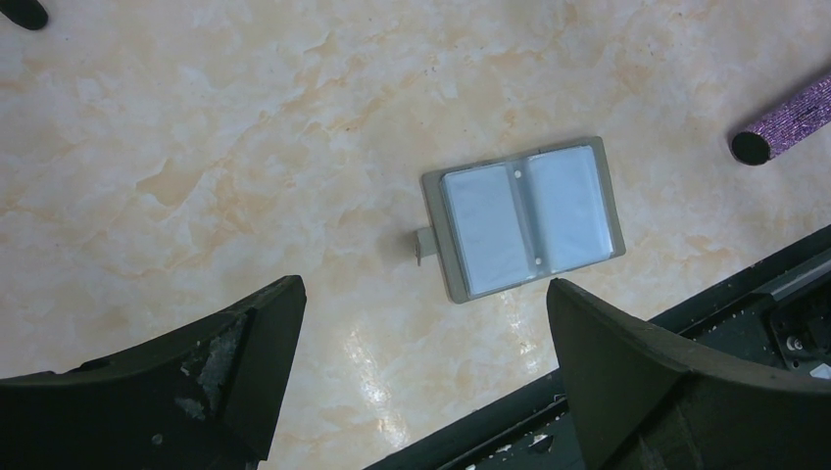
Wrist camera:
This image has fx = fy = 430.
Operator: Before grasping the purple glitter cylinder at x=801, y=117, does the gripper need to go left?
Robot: no
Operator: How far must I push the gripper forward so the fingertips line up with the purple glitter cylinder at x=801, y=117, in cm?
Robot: 24.3
